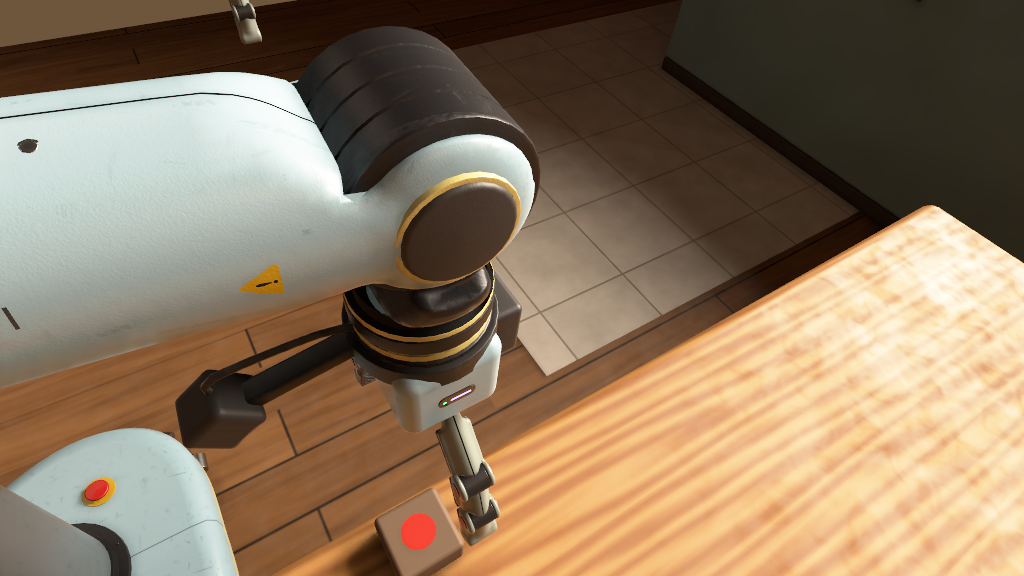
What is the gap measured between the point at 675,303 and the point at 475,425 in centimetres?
68.8

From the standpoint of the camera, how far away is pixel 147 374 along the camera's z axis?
1.304m

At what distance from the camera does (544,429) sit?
0.464 meters

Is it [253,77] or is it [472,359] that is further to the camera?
[472,359]

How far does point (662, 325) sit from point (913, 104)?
1047 mm

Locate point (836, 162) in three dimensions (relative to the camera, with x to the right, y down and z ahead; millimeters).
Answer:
(1146, -443, 1931)

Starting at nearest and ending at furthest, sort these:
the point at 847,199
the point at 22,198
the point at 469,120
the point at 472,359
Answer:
1. the point at 22,198
2. the point at 469,120
3. the point at 472,359
4. the point at 847,199

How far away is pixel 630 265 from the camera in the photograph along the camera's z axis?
166.2 centimetres

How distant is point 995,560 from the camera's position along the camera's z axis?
426 millimetres

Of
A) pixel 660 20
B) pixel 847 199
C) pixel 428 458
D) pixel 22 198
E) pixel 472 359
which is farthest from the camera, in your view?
pixel 660 20

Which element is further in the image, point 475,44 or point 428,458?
point 475,44

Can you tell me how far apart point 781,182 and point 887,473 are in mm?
1751

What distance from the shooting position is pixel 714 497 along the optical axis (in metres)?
0.438

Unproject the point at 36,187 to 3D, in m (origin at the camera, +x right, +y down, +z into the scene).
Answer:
(-0.099, -0.021, 0.114)

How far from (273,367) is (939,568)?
0.501m

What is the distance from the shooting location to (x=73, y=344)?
0.128m

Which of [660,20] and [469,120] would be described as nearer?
[469,120]

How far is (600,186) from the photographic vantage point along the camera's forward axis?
6.194 feet

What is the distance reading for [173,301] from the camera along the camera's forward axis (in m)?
0.133

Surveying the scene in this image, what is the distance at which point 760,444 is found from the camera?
18.56 inches

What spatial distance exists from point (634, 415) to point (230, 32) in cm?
256.6

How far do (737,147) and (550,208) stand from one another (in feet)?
2.804

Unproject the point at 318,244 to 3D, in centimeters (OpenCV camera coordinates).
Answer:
(-5.1, -1.1, 14.3)
